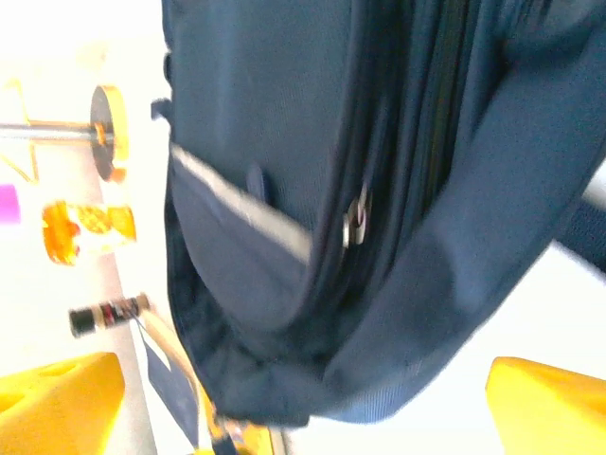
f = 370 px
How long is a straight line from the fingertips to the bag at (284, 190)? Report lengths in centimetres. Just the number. 9.5
